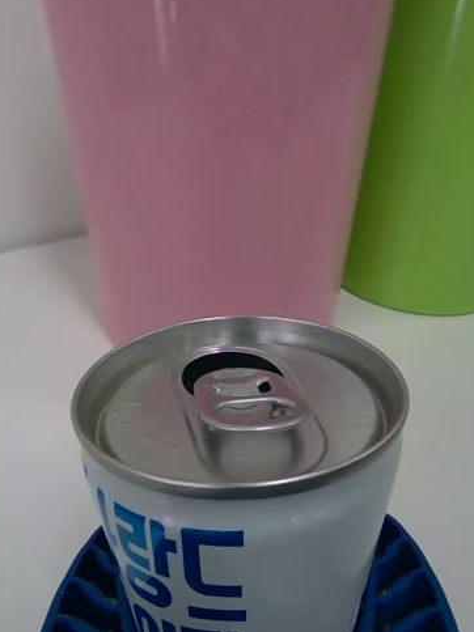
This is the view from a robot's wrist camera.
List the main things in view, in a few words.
drink can, pink container, green container, dark blue ribbed object
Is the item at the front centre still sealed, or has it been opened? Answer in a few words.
It has been opened
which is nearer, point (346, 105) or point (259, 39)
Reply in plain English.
Between point (346, 105) and point (259, 39), the one closer to the camera is point (259, 39).
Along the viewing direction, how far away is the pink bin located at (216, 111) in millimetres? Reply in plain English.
The pink bin located at (216, 111) has a depth from the camera of 207 millimeters.
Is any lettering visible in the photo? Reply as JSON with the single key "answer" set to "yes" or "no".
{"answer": "yes"}
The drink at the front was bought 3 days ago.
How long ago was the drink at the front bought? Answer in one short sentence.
The drink was bought 3 days ago.
